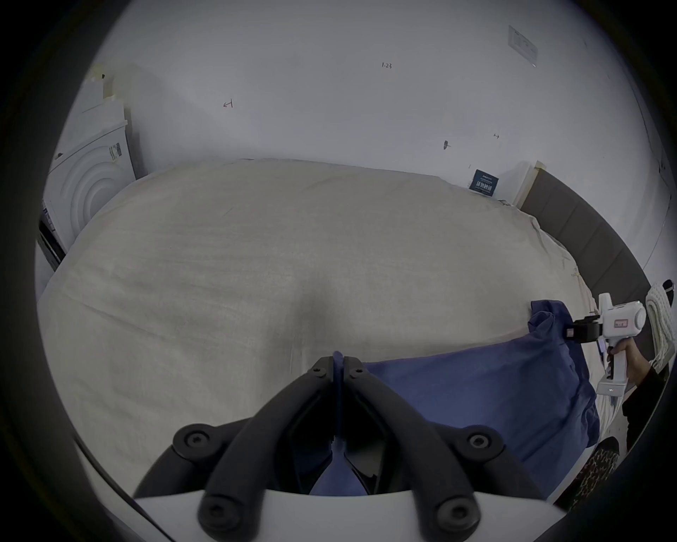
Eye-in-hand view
Q: What is the depth separation between the point at (407, 332) and the point at (234, 140), the farther of the two, in cm?
A: 45.3cm
Q: quick check: the point at (409, 350) or the point at (318, 277) closer to cam?
A: the point at (409, 350)
Q: Could you estimate how far the point at (201, 141) is from the camera, in cm?
A: 67.3cm
Q: I'd like the distance from the camera to the point at (244, 293). [cm]
A: 25.8cm
Q: What's the distance between the point at (409, 350) and the point at (318, 277), in cm?
A: 16.4cm
Q: Please report the distance between the lens and the point at (267, 152). [cm]
A: 76.0cm
